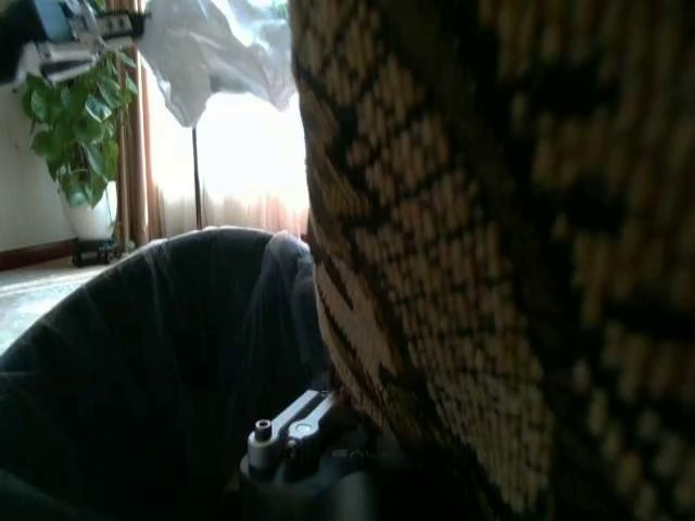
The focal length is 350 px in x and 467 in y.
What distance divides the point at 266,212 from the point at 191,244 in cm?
251.9

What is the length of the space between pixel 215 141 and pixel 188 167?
1.059 ft

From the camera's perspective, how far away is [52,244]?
2627 mm

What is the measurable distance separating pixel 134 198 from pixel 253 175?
3.281ft

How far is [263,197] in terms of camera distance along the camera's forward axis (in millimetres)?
2702

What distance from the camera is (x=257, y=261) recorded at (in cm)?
26.7

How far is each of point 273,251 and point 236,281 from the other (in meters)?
0.034

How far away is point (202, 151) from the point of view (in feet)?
9.160

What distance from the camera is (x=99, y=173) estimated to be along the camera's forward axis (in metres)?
2.315

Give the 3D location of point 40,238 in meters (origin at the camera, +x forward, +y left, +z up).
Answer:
(2.555, 2.243, 0.169)

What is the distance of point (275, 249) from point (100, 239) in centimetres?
275.2

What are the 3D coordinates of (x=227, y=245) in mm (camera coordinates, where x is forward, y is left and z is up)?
(271, 93, 13)

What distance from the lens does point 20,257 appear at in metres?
2.422

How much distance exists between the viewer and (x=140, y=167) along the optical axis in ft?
9.188

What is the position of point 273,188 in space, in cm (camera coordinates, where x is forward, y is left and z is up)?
(266.8, 57.7, 45.6)

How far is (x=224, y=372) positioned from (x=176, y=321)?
0.045 m

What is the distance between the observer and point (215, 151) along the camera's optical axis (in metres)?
2.809

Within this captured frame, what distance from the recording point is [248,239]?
27.2 cm
